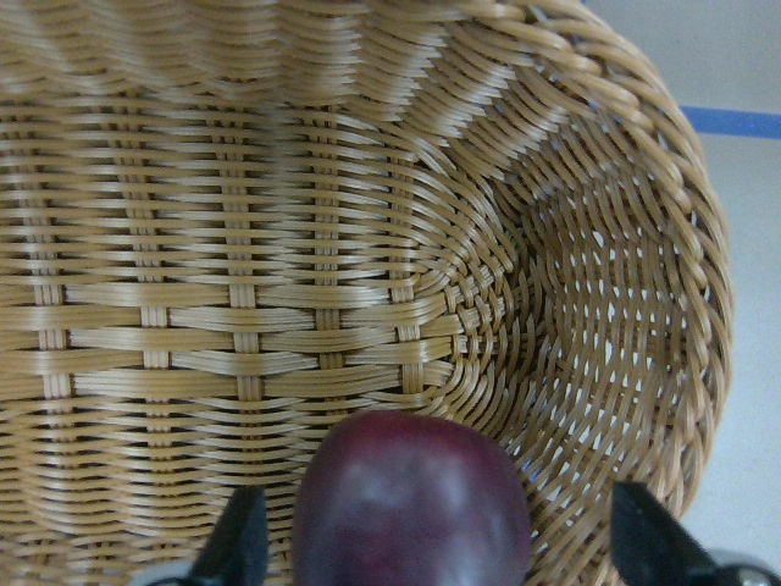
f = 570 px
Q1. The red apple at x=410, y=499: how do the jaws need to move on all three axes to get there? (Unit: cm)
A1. 0.6 centimetres left, then 0.7 centimetres down, then 1.3 centimetres forward

